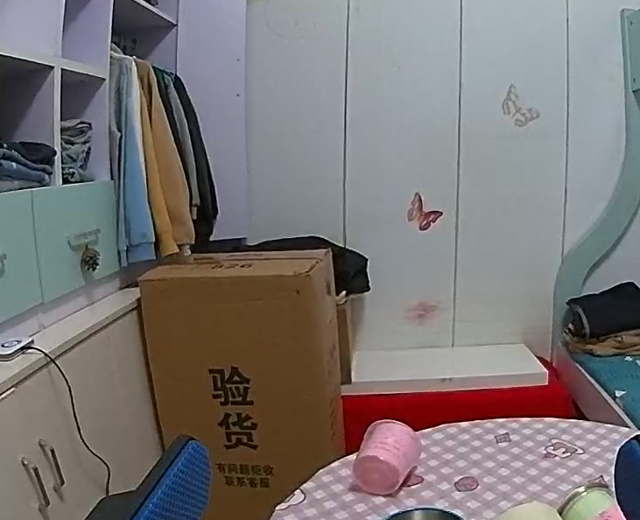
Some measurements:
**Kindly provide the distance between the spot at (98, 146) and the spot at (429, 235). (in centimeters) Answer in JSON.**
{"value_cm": 114}

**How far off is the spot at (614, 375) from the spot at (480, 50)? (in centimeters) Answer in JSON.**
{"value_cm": 120}

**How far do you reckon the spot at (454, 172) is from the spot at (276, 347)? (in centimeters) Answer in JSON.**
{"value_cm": 97}

